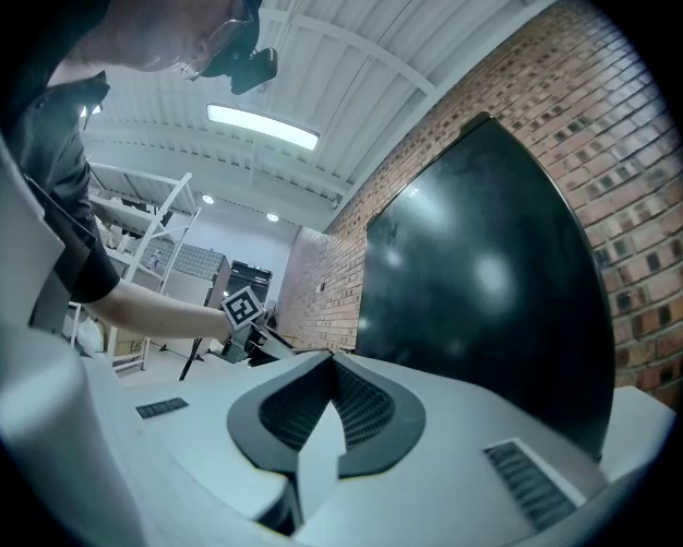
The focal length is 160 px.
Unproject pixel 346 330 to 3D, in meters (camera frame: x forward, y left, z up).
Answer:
(1.183, -0.038, -0.420)

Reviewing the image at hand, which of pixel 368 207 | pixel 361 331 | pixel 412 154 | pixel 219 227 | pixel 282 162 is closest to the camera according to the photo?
pixel 361 331

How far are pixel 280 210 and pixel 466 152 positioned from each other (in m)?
2.54

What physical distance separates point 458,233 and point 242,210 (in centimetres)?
643.6

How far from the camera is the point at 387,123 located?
1.38m

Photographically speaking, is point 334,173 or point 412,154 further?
point 334,173

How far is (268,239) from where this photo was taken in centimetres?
540.3

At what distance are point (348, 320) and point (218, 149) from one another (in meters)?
2.60

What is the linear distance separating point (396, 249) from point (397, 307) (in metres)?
0.12

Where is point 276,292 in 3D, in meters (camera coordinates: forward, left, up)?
(5.247, 2.160, -0.621)

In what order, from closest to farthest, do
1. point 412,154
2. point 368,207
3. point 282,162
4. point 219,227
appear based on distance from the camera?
point 412,154 < point 368,207 < point 282,162 < point 219,227

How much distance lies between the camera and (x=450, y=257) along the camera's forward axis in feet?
0.66

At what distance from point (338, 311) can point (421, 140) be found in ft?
4.84

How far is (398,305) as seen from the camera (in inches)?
10.81

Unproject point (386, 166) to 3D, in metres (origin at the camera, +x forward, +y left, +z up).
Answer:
(1.313, -0.414, 0.963)

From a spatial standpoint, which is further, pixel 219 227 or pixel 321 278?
pixel 219 227

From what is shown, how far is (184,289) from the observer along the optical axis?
6.538 feet

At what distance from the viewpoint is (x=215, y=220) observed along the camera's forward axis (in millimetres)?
4597

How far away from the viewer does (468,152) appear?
0.622 ft

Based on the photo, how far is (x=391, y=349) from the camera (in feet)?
0.84

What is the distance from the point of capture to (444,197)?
0.23 metres

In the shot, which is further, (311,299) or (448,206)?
(311,299)

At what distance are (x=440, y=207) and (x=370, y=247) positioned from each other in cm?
22.4
